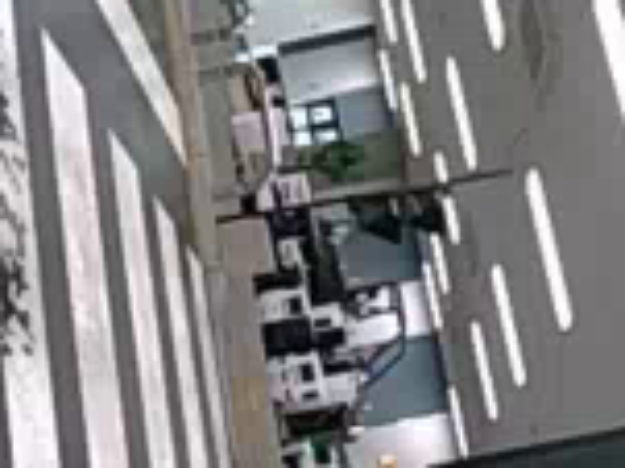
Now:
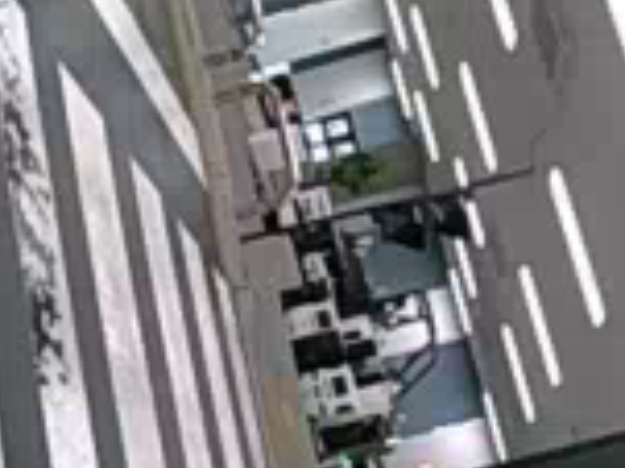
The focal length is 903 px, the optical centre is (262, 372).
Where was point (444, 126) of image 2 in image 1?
[428, 120]
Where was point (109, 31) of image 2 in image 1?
[97, 2]
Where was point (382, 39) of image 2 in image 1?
[372, 28]
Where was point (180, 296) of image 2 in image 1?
[151, 273]
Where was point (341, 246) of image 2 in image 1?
[317, 233]
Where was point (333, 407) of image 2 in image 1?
[299, 394]
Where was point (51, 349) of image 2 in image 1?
[17, 320]
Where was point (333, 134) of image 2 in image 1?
[316, 120]
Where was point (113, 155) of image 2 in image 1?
[93, 128]
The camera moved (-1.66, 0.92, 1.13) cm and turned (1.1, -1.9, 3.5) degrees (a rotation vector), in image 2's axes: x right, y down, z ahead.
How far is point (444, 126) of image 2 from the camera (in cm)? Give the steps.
In image 1: (428, 120)
Lens distortion: small
With the camera's turn undone = (428, 120) rotated by (-1.1, 1.9, -3.5) degrees = (443, 126)
Disparity in x = 443 - 444 = -1 px, too small to triangulate
Depth: about 705.9 cm
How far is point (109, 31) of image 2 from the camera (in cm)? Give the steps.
In image 1: (97, 2)
Lens distortion: small
With the camera's turn undone = (97, 2) rotated by (-1.1, 1.9, -3.5) degrees = (107, 34)
Disparity in y = 34 - 31 = 3 px, too small to triangulate
Depth: about 503.6 cm
